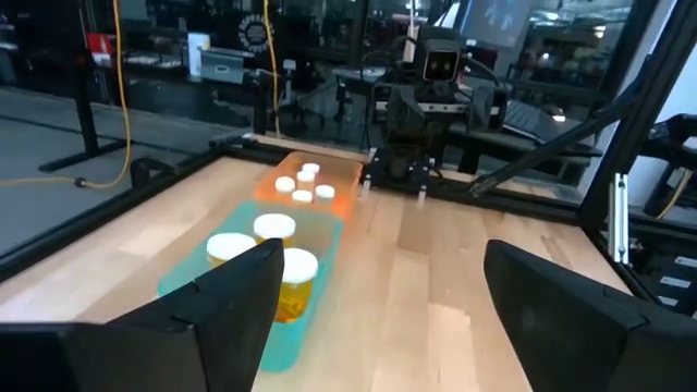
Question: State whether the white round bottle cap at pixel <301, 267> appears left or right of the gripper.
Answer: Left.

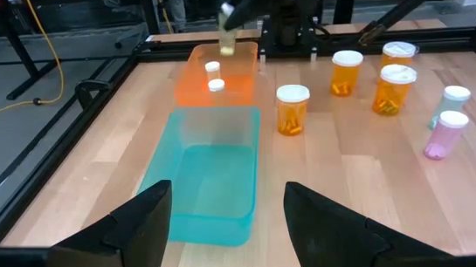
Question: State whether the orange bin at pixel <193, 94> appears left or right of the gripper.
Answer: Left.

